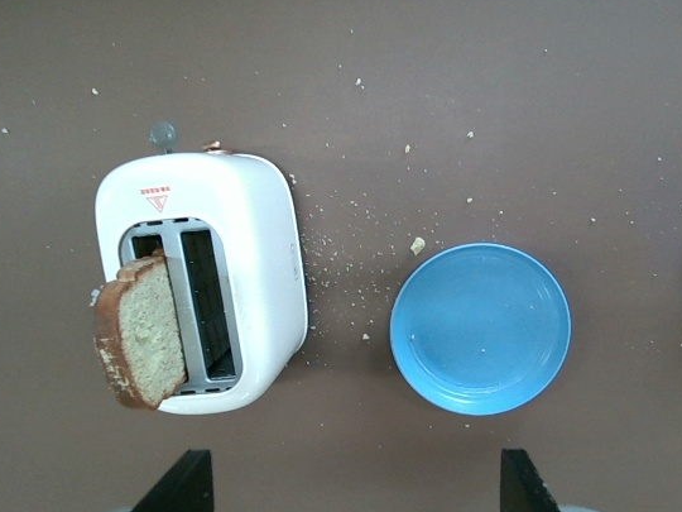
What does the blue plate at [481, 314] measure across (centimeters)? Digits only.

19.7

